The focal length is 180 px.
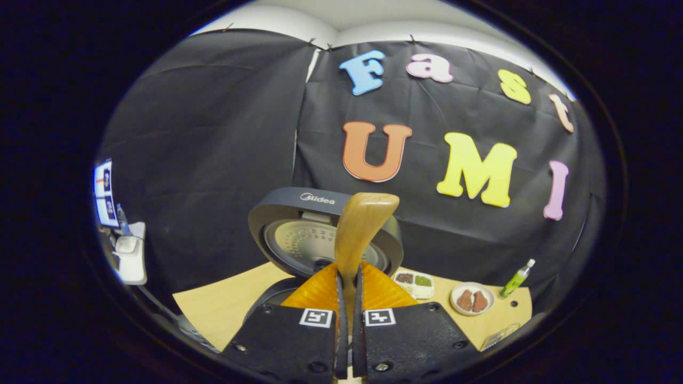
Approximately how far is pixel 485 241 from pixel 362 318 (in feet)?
2.677

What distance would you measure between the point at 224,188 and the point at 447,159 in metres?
1.087

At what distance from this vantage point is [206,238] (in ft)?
2.420

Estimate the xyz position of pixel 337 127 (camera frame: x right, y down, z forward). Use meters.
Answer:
(-0.033, -0.378, 0.776)

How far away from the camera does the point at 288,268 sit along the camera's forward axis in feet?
0.918

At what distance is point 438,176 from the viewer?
65.1 centimetres

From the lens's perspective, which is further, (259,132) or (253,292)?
(259,132)

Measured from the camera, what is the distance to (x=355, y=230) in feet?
0.321

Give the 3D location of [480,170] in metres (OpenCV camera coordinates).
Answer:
(0.598, -0.122, 0.566)

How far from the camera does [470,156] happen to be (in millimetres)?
581

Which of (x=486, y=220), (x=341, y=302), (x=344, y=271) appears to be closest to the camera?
(x=341, y=302)

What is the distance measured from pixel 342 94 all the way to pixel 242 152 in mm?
596

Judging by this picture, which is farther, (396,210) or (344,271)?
(396,210)

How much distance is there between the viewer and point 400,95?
2.113ft

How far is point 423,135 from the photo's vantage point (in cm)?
65.2

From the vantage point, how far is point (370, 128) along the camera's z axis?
2.345ft

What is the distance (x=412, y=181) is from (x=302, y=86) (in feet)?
2.495

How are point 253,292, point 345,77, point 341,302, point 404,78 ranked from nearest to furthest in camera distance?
point 341,302
point 253,292
point 404,78
point 345,77

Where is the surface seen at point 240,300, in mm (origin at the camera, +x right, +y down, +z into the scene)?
(-299, 343, 329)

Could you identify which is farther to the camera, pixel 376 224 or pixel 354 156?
pixel 354 156

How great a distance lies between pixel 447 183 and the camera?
0.640m

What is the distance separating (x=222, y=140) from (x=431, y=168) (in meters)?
1.026

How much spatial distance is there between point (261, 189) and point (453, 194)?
873mm
